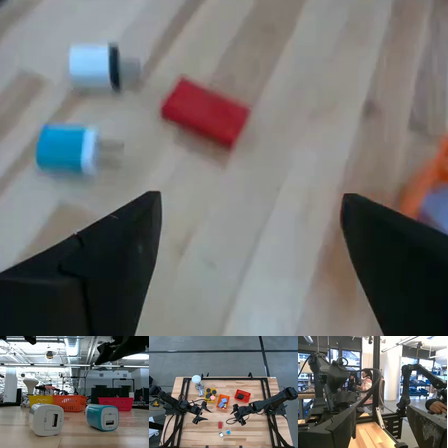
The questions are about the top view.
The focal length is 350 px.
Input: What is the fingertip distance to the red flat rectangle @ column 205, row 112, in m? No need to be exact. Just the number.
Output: 0.16
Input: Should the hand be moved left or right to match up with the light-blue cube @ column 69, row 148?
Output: left
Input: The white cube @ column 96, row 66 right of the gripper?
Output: no
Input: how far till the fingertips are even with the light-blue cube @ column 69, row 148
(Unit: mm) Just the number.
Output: 111
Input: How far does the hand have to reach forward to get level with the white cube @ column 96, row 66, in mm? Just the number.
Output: 162
